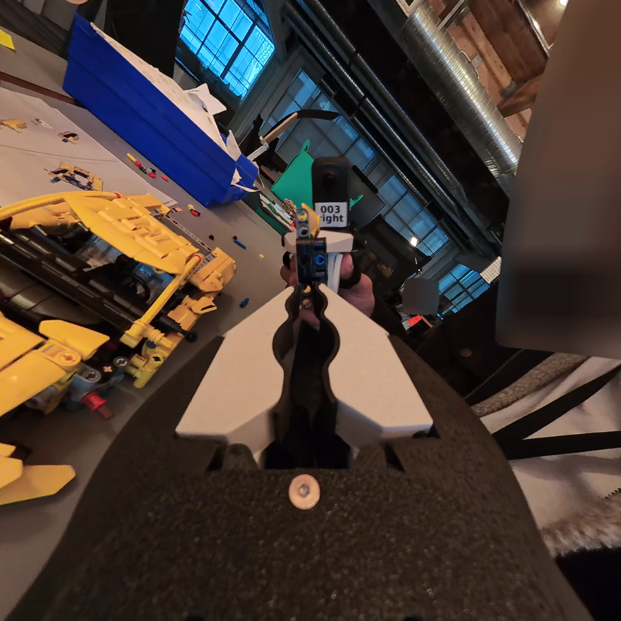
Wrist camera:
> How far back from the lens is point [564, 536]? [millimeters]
173 mm
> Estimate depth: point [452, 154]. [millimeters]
4458 mm
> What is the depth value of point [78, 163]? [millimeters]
294 mm
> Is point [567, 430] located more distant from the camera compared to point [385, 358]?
yep
